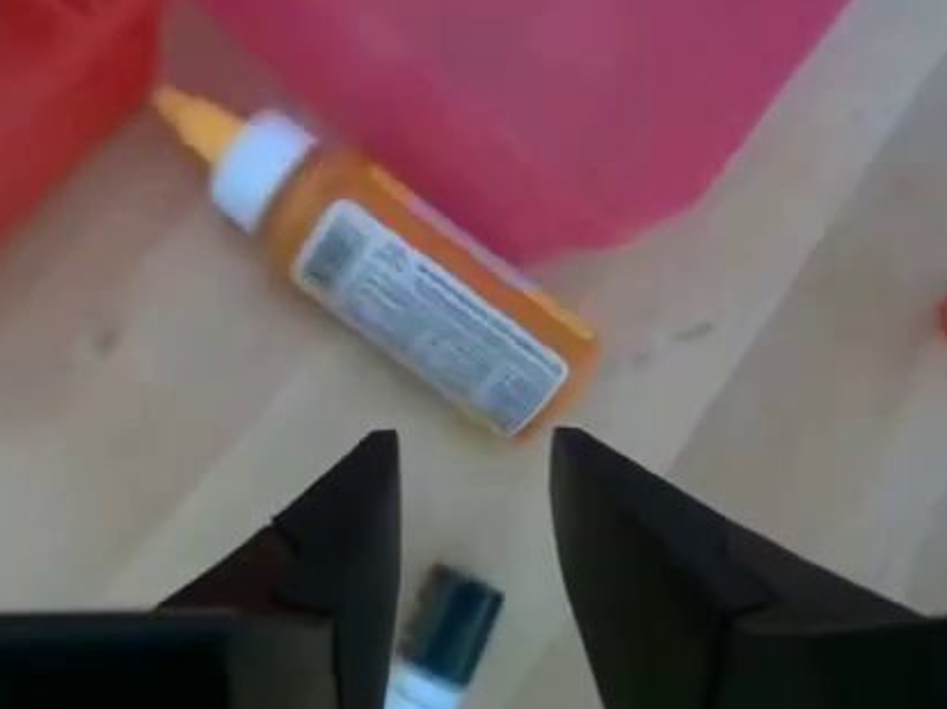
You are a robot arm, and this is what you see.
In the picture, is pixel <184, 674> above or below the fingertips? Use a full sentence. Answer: In the picture, pixel <184, 674> is below the fingertips.
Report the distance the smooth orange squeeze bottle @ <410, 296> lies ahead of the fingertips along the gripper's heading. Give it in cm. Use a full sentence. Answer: Along the gripper's pointing direction, the smooth orange squeeze bottle @ <410, 296> lies ahead of the fingertips by 6 centimeters.
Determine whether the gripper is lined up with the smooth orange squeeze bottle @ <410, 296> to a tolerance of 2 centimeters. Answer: Yes
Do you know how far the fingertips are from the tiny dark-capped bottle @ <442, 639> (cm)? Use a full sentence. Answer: Distance from the claw tips to the tiny dark-capped bottle @ <442, 639> is estimated at 8 centimeters.
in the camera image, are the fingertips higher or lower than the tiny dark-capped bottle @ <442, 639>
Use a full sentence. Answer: In the camera image, the fingertips appear higher than the tiny dark-capped bottle @ <442, 639>.
